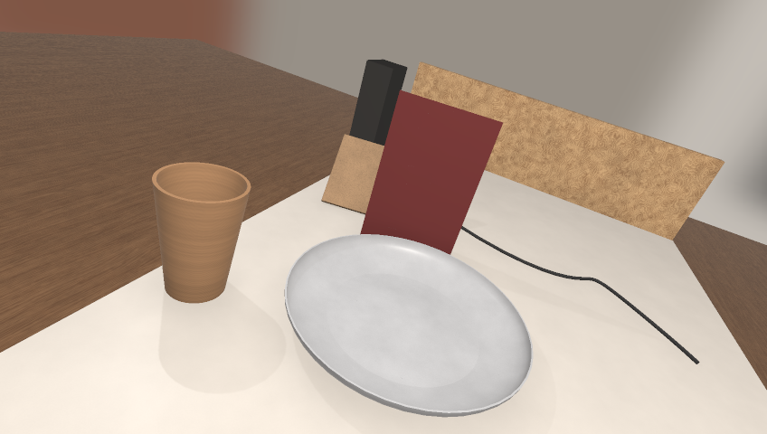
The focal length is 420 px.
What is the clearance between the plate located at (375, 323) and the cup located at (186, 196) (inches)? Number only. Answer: 2
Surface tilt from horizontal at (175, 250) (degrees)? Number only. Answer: 84
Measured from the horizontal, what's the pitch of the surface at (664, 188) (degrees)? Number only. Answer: 90
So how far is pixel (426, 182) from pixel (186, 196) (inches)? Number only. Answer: 10
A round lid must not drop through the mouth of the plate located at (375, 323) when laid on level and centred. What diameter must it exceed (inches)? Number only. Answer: 10
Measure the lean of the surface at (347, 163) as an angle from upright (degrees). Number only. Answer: 41
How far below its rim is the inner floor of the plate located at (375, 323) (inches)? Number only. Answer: 1
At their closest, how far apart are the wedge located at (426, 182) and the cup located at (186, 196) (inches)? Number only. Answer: 7
